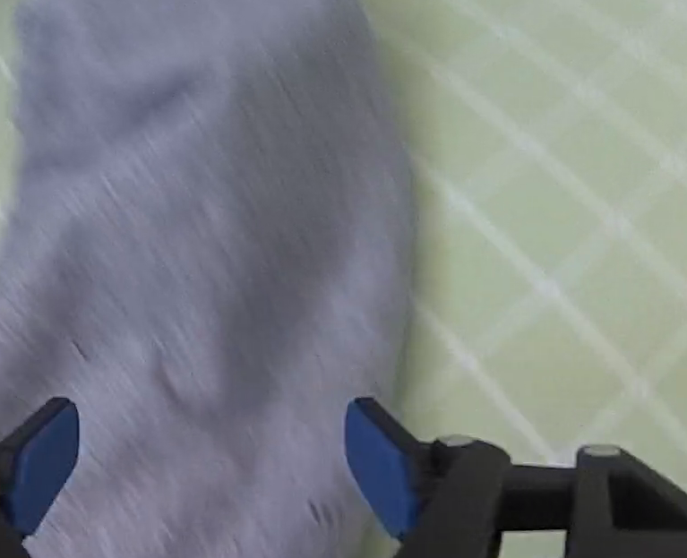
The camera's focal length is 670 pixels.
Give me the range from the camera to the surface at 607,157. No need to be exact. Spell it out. Ten inches
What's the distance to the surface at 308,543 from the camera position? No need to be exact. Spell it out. Eight inches
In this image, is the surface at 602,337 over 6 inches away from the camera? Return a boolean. True
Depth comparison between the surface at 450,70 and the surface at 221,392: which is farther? The surface at 450,70
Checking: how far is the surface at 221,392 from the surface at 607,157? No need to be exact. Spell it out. Seven inches
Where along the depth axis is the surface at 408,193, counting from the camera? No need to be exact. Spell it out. Ten inches
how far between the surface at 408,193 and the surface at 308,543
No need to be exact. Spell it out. Five inches
